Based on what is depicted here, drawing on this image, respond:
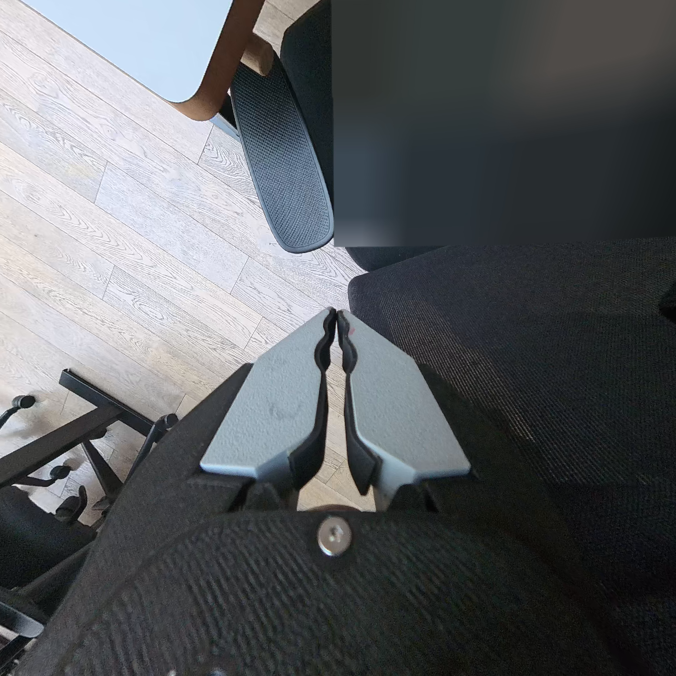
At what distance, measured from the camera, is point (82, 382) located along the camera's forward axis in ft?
4.11

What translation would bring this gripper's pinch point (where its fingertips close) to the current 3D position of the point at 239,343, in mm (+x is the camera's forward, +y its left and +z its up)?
(982, 393, -38)

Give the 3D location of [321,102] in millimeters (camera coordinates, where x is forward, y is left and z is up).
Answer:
(476, 27, 395)

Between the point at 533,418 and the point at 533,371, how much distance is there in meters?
0.03

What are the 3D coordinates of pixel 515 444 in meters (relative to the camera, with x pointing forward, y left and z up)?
(0.135, -0.084, -0.051)

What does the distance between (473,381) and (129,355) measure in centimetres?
143.1

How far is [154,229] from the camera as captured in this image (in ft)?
3.48

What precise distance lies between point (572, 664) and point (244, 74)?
51.2cm

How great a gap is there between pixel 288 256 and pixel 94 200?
76.5 cm

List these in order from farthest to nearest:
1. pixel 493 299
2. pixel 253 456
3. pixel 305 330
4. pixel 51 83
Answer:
pixel 51 83
pixel 493 299
pixel 305 330
pixel 253 456

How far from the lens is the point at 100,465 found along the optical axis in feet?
3.97

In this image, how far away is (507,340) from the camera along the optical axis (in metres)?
0.18

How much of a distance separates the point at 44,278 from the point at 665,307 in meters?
1.74

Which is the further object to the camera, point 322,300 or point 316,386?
point 322,300

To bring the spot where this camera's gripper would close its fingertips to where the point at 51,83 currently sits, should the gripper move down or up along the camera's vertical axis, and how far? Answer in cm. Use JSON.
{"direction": "up", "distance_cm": 85.4}

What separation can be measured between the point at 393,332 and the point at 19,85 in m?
1.63

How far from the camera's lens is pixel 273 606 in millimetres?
42

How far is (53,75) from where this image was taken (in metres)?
0.96

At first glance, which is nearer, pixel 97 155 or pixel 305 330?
pixel 305 330

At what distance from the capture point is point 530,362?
0.16 meters

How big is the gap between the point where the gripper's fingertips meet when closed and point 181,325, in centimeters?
117.9

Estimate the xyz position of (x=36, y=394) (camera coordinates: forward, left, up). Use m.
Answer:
(1.342, 1.426, -0.269)

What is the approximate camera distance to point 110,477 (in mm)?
1203

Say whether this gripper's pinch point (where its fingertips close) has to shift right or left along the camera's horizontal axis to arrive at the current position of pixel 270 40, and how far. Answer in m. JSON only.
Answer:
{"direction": "left", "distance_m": 0.204}

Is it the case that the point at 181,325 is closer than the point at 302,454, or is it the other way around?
the point at 302,454

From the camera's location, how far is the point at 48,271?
3.808ft

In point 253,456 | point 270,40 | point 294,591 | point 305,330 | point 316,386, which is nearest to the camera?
point 294,591
